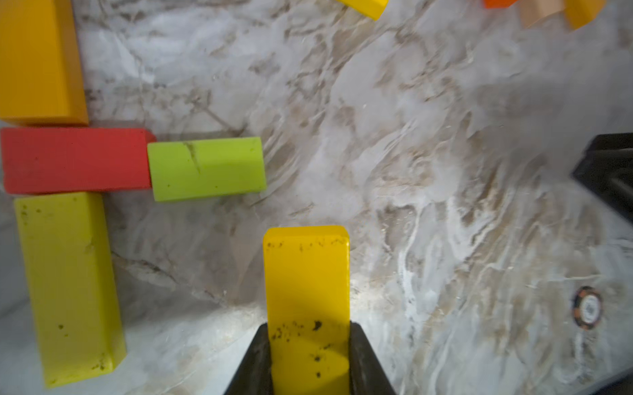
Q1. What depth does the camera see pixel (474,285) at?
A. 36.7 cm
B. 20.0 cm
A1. B.

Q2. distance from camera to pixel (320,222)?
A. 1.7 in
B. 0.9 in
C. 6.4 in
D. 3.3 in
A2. C.

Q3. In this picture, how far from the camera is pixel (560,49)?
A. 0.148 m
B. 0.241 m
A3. B.

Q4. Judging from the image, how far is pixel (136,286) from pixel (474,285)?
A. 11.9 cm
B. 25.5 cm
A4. B.

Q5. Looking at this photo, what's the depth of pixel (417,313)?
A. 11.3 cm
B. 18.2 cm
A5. B.

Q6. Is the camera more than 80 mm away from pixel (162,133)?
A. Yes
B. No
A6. A.

